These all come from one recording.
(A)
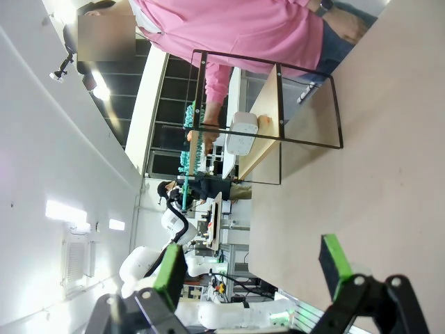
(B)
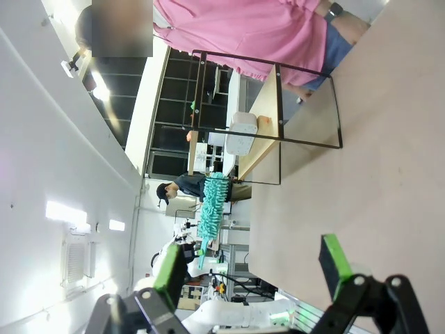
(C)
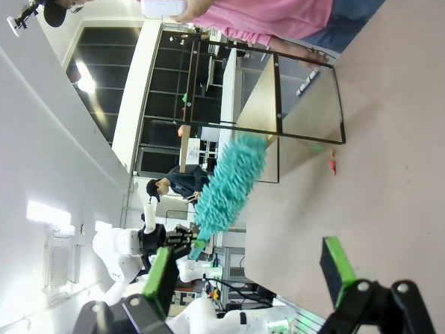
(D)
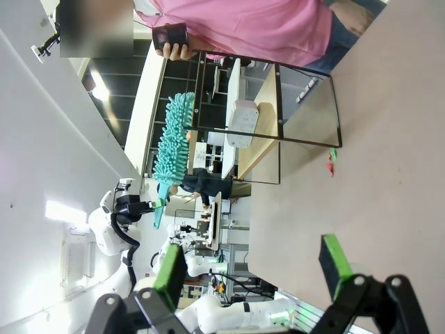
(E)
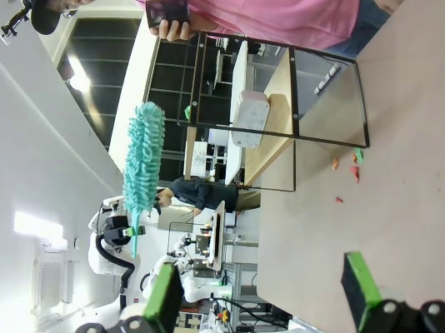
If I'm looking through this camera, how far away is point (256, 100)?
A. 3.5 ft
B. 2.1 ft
B. 2.1 ft
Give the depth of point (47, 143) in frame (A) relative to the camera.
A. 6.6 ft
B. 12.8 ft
A. 6.6 ft
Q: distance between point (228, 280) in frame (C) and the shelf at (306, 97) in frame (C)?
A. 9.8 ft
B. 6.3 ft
B. 6.3 ft
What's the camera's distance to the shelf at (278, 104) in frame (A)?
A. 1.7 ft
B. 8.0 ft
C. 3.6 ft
A. 1.7 ft
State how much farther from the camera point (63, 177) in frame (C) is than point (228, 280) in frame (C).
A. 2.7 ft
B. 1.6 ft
B. 1.6 ft
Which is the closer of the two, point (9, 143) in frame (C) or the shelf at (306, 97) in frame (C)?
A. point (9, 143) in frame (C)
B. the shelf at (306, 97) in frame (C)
B. the shelf at (306, 97) in frame (C)
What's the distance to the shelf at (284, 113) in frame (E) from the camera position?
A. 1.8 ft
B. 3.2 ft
A. 1.8 ft
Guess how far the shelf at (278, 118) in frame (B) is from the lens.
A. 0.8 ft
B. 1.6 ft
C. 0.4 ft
B. 1.6 ft
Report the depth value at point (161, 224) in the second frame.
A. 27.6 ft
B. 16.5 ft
B. 16.5 ft
